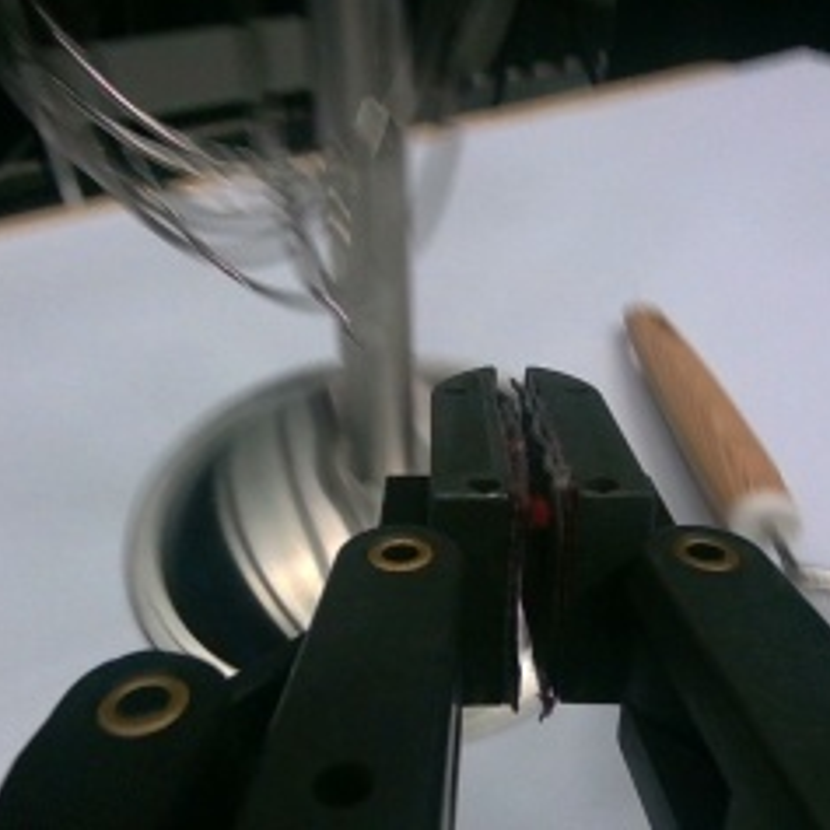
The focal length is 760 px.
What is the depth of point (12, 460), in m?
0.246
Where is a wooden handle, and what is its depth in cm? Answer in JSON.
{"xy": [730, 460], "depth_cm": 21.9}
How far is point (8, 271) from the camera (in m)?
0.337
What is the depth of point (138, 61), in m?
1.441
